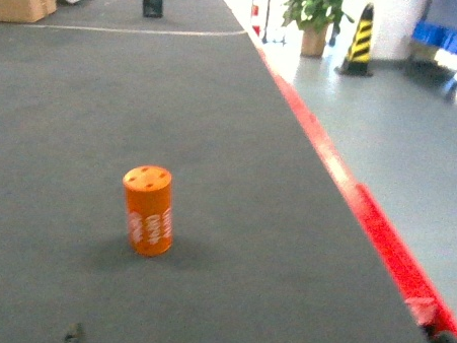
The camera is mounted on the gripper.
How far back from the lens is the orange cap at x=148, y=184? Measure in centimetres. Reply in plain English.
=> The estimated depth of the orange cap at x=148, y=184 from the camera is 37 centimetres.
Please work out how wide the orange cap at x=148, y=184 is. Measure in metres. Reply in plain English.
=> The orange cap at x=148, y=184 measures 0.04 metres across.
